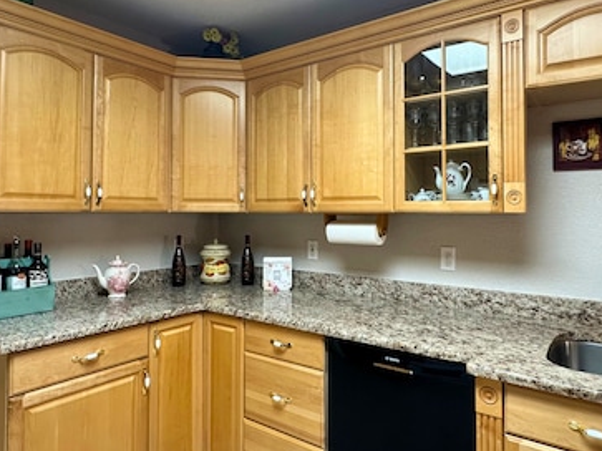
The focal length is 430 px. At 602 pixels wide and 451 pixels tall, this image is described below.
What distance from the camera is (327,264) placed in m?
2.46

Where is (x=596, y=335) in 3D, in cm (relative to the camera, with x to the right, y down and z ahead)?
(110, 41, 158)

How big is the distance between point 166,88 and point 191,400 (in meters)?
1.55

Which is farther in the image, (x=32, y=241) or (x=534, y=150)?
(x=32, y=241)

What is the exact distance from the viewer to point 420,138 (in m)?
1.79

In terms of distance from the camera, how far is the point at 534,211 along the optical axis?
179 cm

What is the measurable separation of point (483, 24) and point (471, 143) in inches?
17.7

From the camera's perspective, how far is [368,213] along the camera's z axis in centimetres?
199

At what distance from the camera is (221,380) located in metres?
2.07

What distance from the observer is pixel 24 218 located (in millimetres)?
2103

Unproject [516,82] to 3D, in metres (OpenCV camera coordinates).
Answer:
(0.78, -0.52, 1.49)

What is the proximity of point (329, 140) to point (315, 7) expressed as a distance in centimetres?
73

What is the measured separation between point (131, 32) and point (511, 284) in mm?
2418

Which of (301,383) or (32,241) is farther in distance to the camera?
(32,241)

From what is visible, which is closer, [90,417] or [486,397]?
[486,397]

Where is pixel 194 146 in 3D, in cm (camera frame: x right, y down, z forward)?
(-56, -43, 233)

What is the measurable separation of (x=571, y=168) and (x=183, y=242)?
2172mm

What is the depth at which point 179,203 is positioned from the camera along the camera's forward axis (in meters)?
2.33

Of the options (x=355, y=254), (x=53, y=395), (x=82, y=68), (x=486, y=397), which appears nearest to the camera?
(x=486, y=397)

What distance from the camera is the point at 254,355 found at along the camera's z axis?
195 centimetres

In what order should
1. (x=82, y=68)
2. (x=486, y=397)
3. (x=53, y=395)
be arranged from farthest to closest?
(x=82, y=68), (x=53, y=395), (x=486, y=397)

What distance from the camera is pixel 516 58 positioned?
149cm

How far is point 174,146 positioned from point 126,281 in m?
0.74
